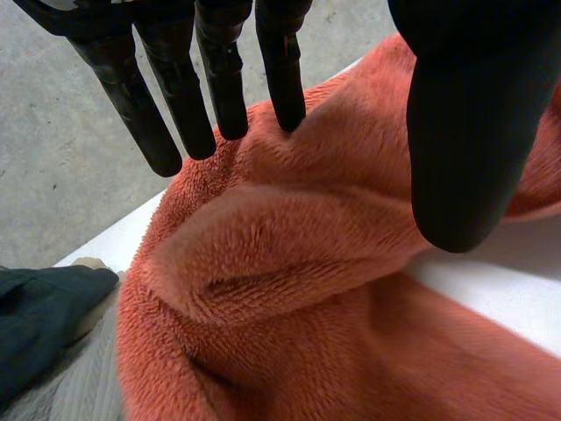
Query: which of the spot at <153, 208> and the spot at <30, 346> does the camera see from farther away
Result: The spot at <153, 208>
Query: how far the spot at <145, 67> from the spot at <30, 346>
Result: 19.3 inches
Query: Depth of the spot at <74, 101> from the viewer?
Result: 20.8 inches
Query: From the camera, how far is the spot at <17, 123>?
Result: 19.6 inches
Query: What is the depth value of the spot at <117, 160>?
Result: 22.5 inches
